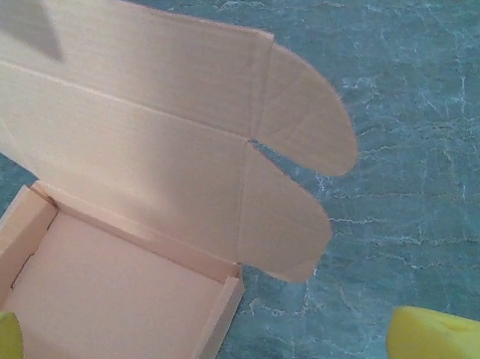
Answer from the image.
> Robot: what's my move to the paper box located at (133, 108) in my own frame, on all axes?
1.0 inches left, 1.3 inches up, 2.8 inches forward
